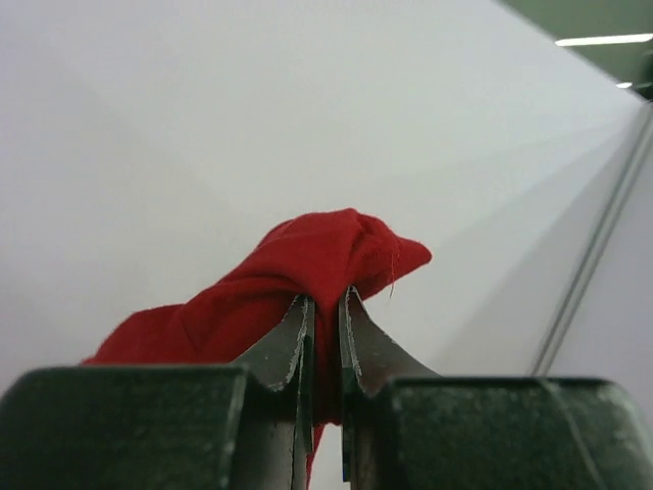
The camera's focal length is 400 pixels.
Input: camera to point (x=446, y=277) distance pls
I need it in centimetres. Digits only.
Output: 61.6
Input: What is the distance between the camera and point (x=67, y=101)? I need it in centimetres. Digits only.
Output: 31.3
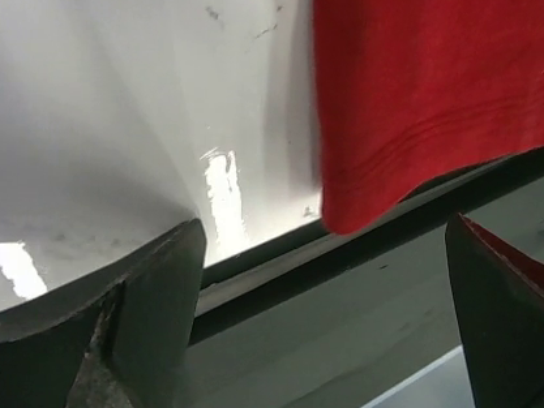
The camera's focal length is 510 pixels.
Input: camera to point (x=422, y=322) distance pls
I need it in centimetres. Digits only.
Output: 25.9
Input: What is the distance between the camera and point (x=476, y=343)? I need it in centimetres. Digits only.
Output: 11.7
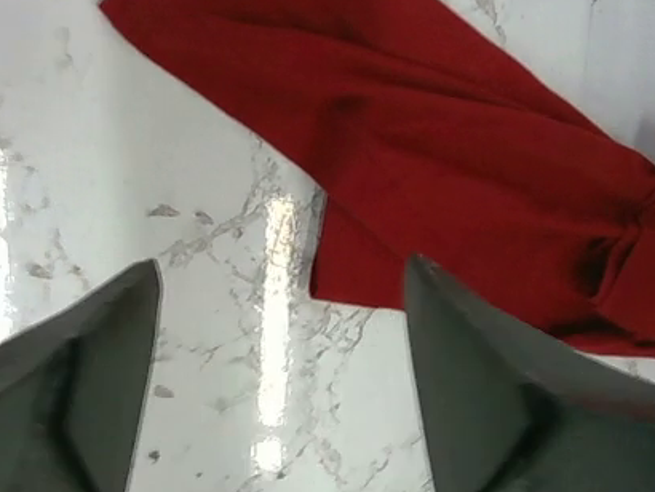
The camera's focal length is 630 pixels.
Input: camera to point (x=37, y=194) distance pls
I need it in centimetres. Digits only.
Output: 27.4
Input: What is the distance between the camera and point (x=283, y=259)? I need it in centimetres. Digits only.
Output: 32.2
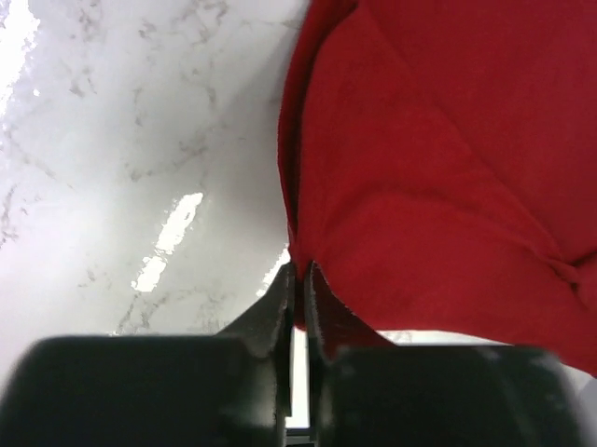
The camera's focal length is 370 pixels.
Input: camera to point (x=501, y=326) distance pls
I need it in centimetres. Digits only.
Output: 34.2
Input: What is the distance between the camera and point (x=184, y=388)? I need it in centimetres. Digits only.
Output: 3.1
